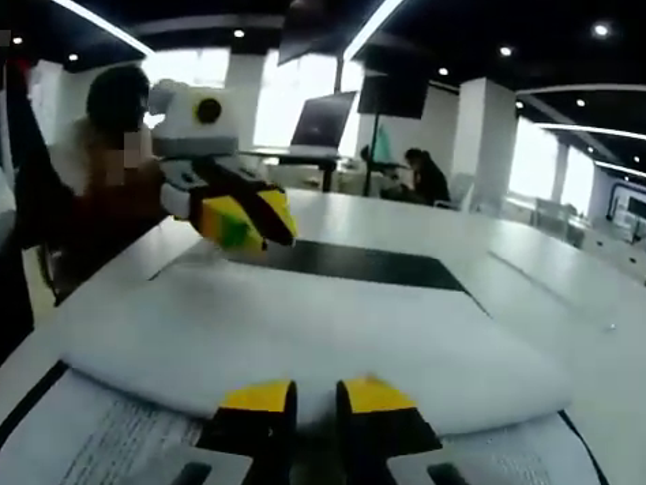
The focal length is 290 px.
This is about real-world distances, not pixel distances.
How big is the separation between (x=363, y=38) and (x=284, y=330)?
3969 millimetres

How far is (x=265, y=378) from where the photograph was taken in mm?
145

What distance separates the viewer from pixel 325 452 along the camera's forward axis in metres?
0.103

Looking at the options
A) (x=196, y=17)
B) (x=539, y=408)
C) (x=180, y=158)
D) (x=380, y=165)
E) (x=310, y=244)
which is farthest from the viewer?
(x=196, y=17)

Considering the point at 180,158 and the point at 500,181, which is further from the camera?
the point at 500,181

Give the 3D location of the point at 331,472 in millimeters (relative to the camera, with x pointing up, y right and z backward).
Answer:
(-96, 4, -93)

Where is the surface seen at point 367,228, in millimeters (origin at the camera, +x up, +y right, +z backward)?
(26, 79, -514)

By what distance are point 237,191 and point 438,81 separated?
212.25 inches

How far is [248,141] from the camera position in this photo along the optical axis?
4362mm

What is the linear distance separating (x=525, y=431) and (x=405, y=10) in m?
3.884

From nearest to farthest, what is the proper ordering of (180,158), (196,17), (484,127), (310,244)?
1. (180,158)
2. (310,244)
3. (196,17)
4. (484,127)

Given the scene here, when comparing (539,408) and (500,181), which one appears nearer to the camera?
(539,408)

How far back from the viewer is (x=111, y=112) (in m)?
0.627

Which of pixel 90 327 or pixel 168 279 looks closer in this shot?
pixel 90 327

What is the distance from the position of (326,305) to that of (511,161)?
5001mm

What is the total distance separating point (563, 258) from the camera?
0.547m

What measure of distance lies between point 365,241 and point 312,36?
0.938 metres

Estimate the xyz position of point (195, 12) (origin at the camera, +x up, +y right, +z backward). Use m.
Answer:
(3.169, -1.718, -2.734)

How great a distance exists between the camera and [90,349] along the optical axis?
12.6 centimetres

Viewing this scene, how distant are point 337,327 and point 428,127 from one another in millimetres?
5005

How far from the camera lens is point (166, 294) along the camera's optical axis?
20.6cm

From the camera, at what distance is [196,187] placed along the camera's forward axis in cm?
18.4

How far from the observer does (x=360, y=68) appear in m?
4.156
